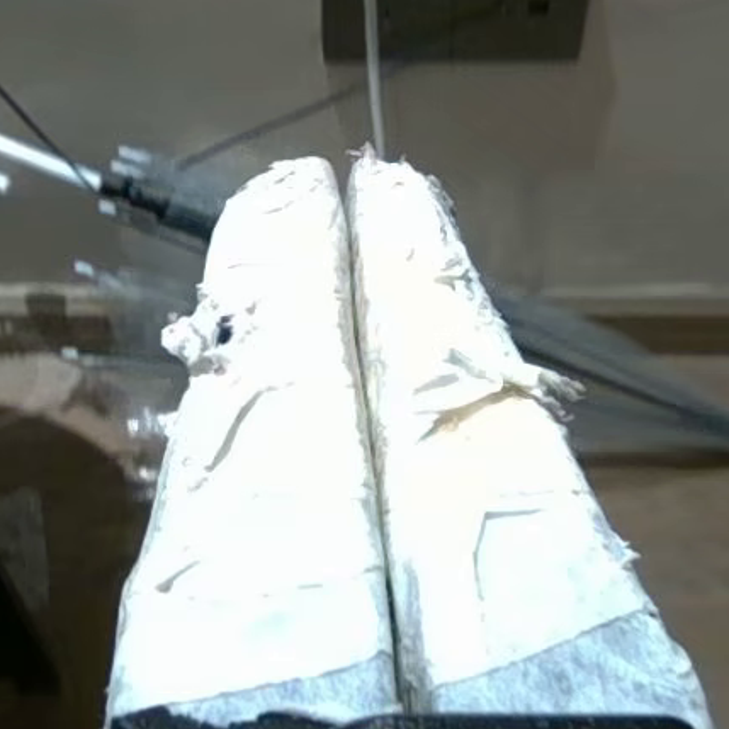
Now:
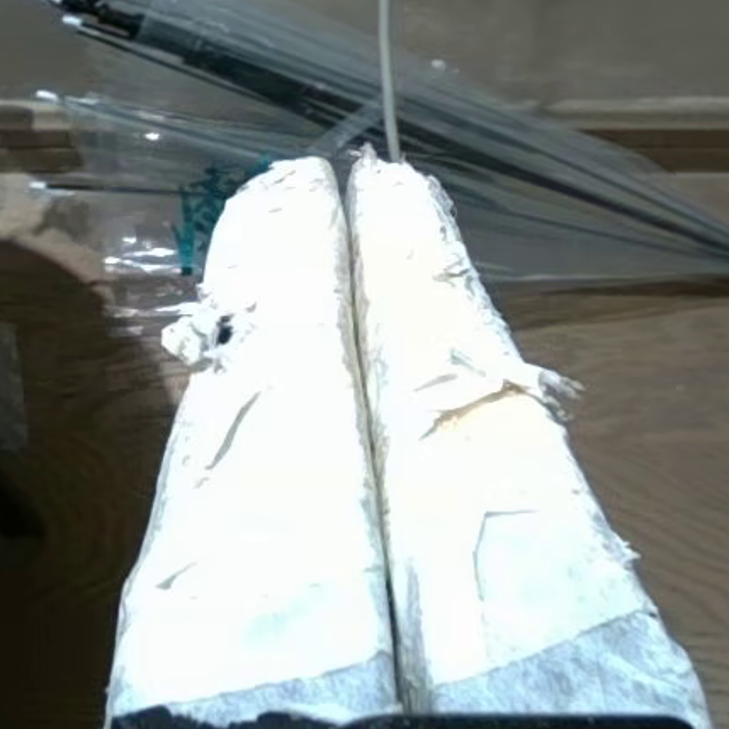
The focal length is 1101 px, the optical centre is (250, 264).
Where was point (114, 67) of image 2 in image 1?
[143, 250]
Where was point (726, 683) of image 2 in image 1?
out of view
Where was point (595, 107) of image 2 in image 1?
[579, 294]
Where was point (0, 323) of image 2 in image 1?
[27, 489]
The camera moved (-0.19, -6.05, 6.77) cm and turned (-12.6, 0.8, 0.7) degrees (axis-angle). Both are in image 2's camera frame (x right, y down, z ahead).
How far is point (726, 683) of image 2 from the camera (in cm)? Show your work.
Match in image 1: out of view, so can't triangulate
Estimated depth ≈ 68.3 cm
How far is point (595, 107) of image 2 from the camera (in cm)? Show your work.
Match in image 1: (579, 294)
Lens distortion: small
Corrected for the turn = (579, 294) rotated by (12.6, -0.8, -0.7) degrees = (567, 46)
Parallax in y = 46 - 107 = -61 px
Pixels from centre = 46 - 264 = -218 px
Depth = (focal length · move down - pixels from centre · move ahead) / parallax = (1101 · (-6.05) - (-218) · 6.77) / (-61) = (-6661.05 - (-1475.86)) / (-61) = -5185.19 / (-61) = 85.0 cm
